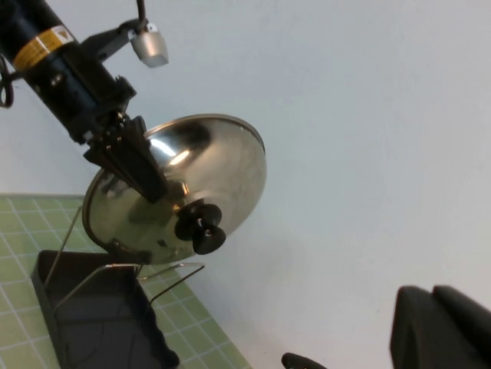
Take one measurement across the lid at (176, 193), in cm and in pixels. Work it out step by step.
True size: about 18.6 cm
Edge pixels: (107, 251), (254, 130)
Size in the image = sqrt((254 - 107)^2 + (251 - 130)^2) = 190 px
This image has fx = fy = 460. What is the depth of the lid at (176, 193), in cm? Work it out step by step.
Distance from the camera = focal length * true size / size in the image = 460 * 18.6 / 190 = 45.0 cm
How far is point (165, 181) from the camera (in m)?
0.420
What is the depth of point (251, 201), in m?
0.501
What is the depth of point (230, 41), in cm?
71.6
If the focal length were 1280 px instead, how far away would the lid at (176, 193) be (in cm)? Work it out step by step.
Distance from the camera = focal length * true size / size in the image = 1280 * 18.6 / 190 = 125.3 cm
